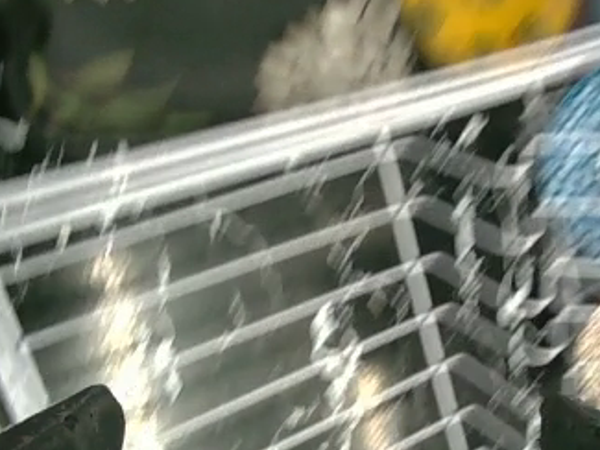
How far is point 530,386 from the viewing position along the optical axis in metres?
0.45

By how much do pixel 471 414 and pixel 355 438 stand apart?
0.08 metres

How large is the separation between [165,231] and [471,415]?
21.8cm

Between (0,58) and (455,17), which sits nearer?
(0,58)

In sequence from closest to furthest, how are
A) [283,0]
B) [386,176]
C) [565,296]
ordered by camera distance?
[283,0]
[386,176]
[565,296]

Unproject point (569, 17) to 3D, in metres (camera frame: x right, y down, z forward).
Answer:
(0.166, -0.127, 0.448)

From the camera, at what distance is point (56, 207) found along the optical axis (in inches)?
12.82

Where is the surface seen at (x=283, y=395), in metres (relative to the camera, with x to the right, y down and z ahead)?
(-0.009, 0.090, 0.371)

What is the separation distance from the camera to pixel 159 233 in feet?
1.13

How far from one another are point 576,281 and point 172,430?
24.5cm

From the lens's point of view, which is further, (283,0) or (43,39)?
(283,0)

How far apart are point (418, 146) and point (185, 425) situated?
0.649 ft

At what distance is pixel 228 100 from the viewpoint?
36.1 cm

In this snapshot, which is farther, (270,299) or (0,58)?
(270,299)

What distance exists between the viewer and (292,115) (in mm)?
375

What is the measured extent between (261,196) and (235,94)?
0.05m

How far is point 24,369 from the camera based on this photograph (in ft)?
1.04

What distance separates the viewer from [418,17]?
1.333 feet

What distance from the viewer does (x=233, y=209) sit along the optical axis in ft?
1.19

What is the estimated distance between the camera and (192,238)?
13.87 inches

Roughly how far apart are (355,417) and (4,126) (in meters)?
0.23

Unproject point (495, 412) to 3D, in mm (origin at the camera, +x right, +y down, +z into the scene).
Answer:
(123, 117, 435)

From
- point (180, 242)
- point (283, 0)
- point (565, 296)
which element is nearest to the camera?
point (180, 242)
